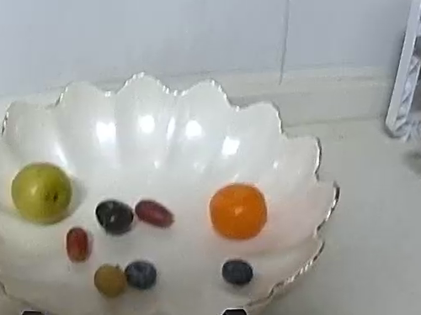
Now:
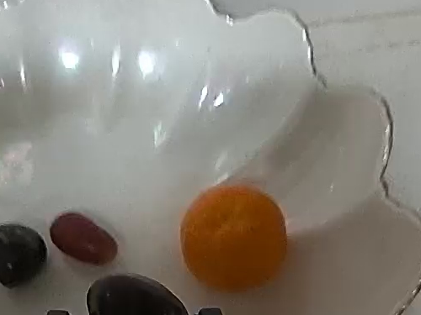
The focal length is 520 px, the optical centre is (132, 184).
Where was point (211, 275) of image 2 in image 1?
[226, 230]
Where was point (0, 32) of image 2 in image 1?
[107, 106]
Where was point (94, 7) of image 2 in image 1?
[161, 99]
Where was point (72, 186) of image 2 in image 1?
[145, 194]
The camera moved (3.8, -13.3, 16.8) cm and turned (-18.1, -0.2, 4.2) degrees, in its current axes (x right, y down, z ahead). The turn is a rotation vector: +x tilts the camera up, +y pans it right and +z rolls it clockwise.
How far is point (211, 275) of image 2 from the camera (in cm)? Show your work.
Same point in image 1: (226, 230)
Lens distortion: small
With the camera's turn undone = (226, 230) rotated by (18.1, 0.2, -4.2) degrees = (227, 56)
Shift in y = 56 - 275 = -219 px
Pixels from centre = 56 - 184 = -128 px
Depth = (focal length * move down - pixels from centre * move ahead) / shift = (520 * (-13.3) - (-128) * 16.8) / (-219) = (-6916 - (-2150.4)) / (-219) = -4765.6 / (-219) = 21.8 cm
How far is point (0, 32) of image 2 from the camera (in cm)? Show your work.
Same point in image 1: (107, 106)
Lens distortion: too large to triangulate
Depth by eye ~ 26.3 cm
